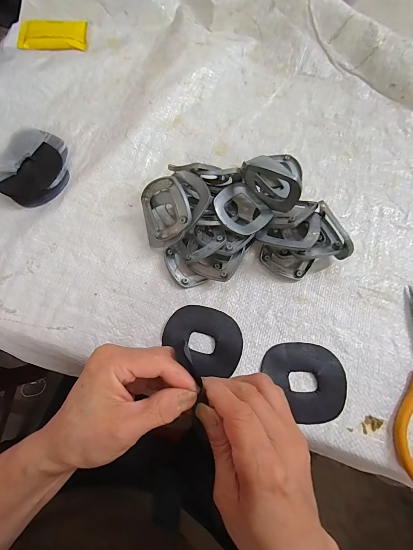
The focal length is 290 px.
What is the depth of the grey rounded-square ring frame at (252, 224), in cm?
31.6
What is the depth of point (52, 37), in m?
0.42
